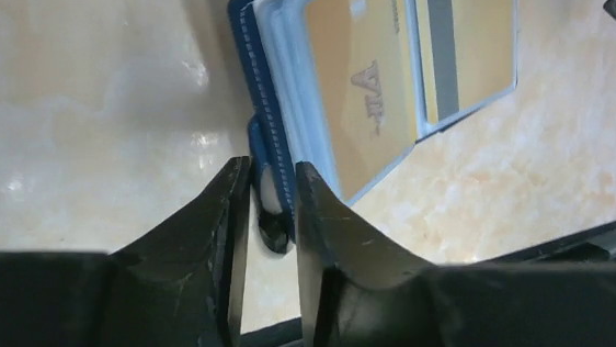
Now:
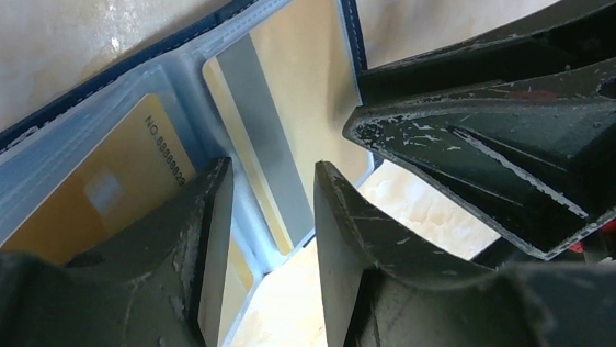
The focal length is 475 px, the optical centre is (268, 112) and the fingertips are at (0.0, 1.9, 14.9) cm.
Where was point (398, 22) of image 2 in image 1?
out of view
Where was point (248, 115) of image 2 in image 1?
out of view
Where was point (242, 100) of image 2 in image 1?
out of view
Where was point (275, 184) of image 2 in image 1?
[438, 63]
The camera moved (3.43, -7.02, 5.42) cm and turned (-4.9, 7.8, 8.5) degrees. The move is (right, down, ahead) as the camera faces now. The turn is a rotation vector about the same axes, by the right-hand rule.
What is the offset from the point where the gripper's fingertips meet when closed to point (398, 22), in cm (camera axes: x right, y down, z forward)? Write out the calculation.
Same point in image 1: out of view, so can't triangulate
Estimated depth ≈ 19.6 cm
Right of the camera = (x − centre x) × depth / focal length = (398 − 268) × 19.6 / 475 = 5.4 cm
Down from the camera = (y − centre y) × depth / focal length = (22 − 112) × 19.6 / 475 = -3.7 cm
Offset = (right, down, depth) − fingertips = (5.4, -3.7, 19.6) − (0.0, 1.9, 14.9) = (5.4, -5.6, 4.7) cm
Is that point where the fingertips would close? no
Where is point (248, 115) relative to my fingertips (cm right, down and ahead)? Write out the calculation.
Same point in image 1: out of view, so can't triangulate
Estimated depth ≈ 14.9 cm
Right of the camera = (x − centre x) × depth / focal length = (248 − 268) × 14.9 / 475 = -0.6 cm
Down from the camera = (y − centre y) × depth / focal length = (115 − 112) × 14.9 / 475 = 0.1 cm
Offset = (right, down, depth) − fingertips = (-0.6, 0.1, 14.9) − (0.0, 1.9, 14.9) = (-0.6, -1.8, 0.0) cm
Is that point where the fingertips would close? maybe
